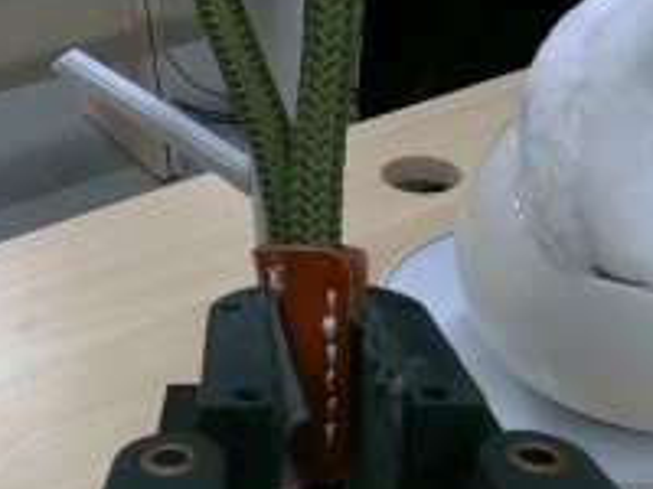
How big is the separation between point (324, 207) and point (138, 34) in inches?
60.68

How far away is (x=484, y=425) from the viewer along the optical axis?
79 millimetres

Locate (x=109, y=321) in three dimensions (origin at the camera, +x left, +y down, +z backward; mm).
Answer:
(106, 37, -334)

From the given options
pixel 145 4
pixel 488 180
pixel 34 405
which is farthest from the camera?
pixel 145 4

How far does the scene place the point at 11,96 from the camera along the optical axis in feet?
7.209

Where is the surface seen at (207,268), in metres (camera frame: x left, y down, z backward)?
(0.064, 0.013, -0.372)

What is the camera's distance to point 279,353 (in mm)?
91

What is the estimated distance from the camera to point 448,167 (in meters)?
0.468

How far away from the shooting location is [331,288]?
99 millimetres

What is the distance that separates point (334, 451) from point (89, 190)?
5.667 feet

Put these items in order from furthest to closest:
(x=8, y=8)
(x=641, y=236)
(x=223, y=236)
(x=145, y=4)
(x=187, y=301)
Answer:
(x=145, y=4), (x=8, y=8), (x=223, y=236), (x=187, y=301), (x=641, y=236)

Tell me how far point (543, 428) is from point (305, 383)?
189 millimetres

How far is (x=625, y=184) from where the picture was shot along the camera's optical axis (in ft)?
0.672

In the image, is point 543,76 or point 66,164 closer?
point 543,76

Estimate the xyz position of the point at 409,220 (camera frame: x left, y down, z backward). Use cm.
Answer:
(-4.6, -1.3, -41.3)

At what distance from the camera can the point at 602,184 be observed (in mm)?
204

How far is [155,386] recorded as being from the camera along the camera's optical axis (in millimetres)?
298

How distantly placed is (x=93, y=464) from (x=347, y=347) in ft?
0.658

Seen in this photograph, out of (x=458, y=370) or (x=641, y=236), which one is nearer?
(x=458, y=370)

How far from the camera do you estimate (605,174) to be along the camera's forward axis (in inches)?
8.02

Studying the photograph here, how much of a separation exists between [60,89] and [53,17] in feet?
2.855

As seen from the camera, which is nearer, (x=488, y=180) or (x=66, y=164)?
(x=488, y=180)

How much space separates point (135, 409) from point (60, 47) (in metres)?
1.343
